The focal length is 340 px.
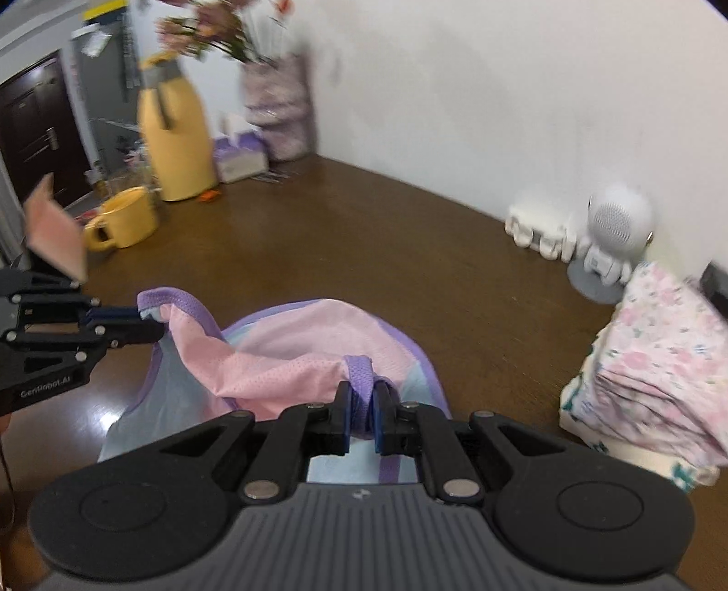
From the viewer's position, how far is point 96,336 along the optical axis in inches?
6.16

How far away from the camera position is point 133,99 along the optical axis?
1999mm

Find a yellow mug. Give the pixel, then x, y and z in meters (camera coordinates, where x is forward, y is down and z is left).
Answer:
[123, 219], at (0.472, -0.135, 0.415)

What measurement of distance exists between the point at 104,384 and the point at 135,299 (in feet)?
0.459

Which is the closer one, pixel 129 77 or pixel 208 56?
pixel 208 56

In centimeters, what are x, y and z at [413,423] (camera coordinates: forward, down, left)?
(9.3, 3.7, -1.4)

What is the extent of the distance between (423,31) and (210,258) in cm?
45.7

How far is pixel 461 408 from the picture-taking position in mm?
254

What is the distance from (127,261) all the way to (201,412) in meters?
0.364

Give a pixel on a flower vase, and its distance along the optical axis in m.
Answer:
[277, 113], 0.625 m

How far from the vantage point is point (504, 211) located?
461mm

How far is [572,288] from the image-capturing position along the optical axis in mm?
348

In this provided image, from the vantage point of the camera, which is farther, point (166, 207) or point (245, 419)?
point (166, 207)

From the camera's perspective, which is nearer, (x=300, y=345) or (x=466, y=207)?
(x=300, y=345)

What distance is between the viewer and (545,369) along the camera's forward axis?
0.273 meters

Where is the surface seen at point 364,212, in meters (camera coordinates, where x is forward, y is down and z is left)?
(0.500, -0.125, -0.001)

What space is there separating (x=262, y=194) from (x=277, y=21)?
0.455 metres

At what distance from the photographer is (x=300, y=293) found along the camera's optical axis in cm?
37.1

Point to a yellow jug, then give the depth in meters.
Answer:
(174, 135), 0.523 meters

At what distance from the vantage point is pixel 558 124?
1.084 feet
